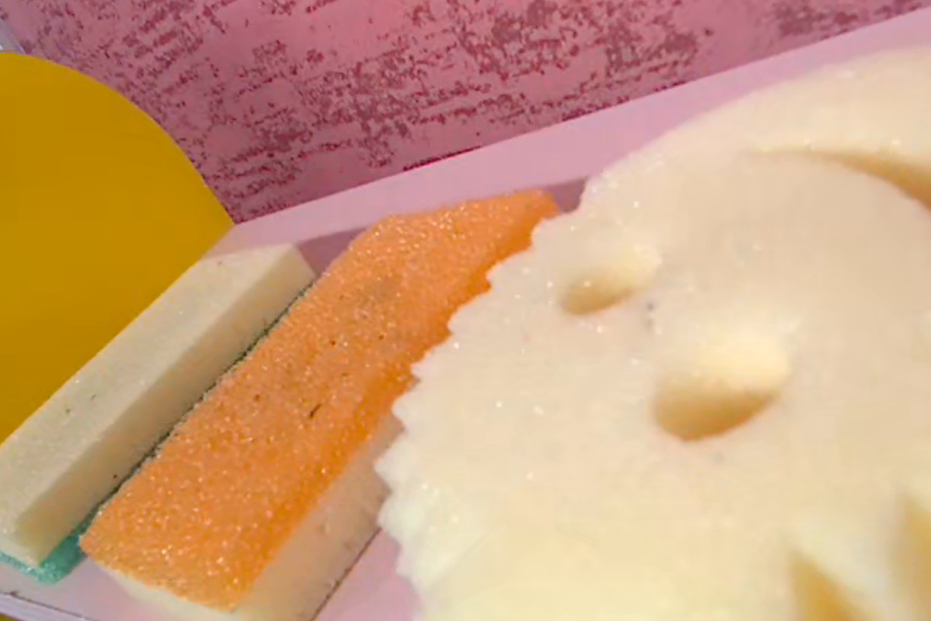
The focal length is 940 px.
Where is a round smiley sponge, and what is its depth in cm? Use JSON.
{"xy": [849, 590], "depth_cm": 7.7}
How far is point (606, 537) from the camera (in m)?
0.09
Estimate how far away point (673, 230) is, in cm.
12.3
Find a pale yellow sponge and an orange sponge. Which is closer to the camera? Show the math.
Pale yellow sponge: at (39, 486), depth ≈ 25.4 cm
Orange sponge: at (235, 526), depth ≈ 17.7 cm
Compare the depths: 17.7 < 25.4
Closer: orange sponge
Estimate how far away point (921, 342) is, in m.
0.09
